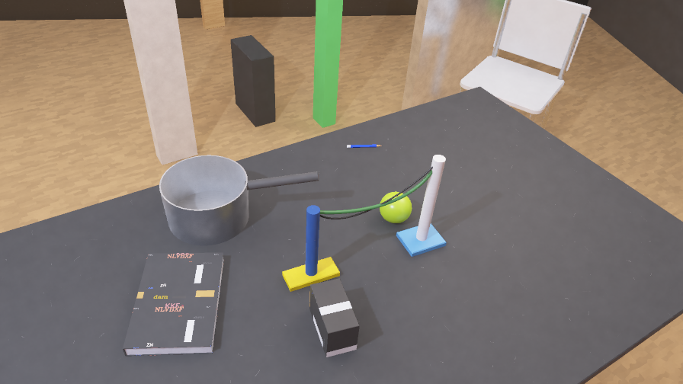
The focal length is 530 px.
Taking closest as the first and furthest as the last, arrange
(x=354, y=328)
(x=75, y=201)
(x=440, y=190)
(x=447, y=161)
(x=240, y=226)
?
(x=354, y=328) → (x=240, y=226) → (x=440, y=190) → (x=447, y=161) → (x=75, y=201)

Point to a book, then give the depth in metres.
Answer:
[176,305], 1.088 metres

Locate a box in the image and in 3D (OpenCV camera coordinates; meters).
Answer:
(333, 317), at (-0.015, 0.239, 1.020)

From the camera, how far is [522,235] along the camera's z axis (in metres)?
1.335

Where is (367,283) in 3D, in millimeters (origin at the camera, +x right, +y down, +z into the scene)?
(57, 205, 1191)

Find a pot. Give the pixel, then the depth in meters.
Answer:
(210, 191), 1.384 meters

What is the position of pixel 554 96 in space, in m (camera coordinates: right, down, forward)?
(1.095, -0.492, 2.749)

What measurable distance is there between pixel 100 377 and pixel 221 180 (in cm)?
54.7

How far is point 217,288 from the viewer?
3.692 ft

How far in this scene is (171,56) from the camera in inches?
98.32

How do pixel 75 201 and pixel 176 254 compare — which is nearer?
pixel 176 254

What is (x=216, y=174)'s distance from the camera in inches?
53.32

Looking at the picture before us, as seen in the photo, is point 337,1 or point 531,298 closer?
point 531,298

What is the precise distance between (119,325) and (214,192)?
0.426 metres

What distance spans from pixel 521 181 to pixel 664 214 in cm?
37.5

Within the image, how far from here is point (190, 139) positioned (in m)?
2.828

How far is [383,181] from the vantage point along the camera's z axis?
1.462m

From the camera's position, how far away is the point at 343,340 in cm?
102.4

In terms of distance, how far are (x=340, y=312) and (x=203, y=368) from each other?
28.0 cm

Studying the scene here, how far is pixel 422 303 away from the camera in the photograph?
3.801 feet
